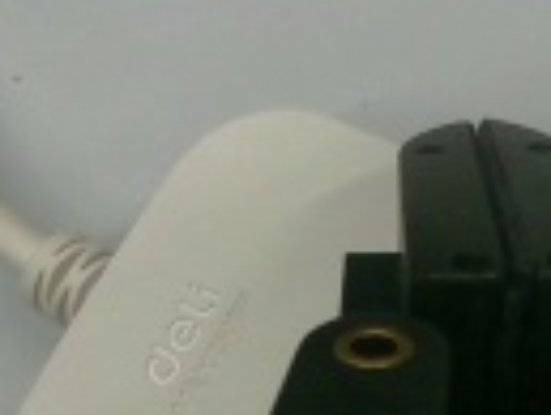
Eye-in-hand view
range to the spot at pixel <527, 331>: 3.2 inches
true distance the spot at pixel <202, 14> to the power strip seen at <211, 293>: 3.0 inches
est. distance the spot at pixel <527, 331> to the spot at pixel <113, 44>: 5.0 inches
the spot at pixel <360, 335> depth value: 3.1 inches
viewer distance to the power strip seen at <211, 293>: 4.9 inches
direct distance the spot at pixel <155, 156>–the spot at pixel <121, 173>: 0.3 inches
depth reading for the spot at pixel <420, 177>: 4.1 inches
depth reading for the spot at pixel <113, 44>: 7.4 inches
